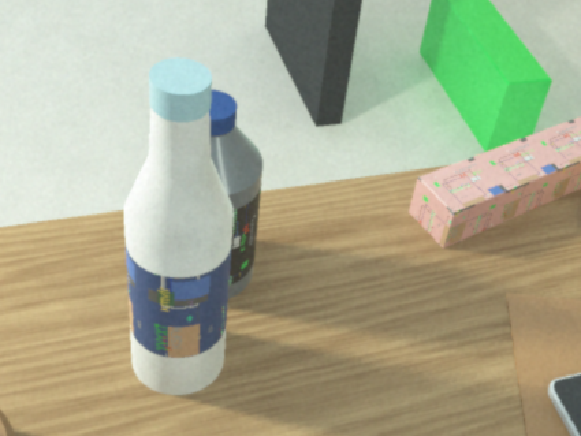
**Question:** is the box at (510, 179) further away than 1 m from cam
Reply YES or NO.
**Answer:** NO.

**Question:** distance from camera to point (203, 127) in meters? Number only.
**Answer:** 0.48

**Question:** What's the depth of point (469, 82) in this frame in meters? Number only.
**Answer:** 2.13

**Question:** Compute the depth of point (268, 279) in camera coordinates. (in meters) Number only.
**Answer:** 0.68

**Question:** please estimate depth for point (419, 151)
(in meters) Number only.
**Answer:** 2.09

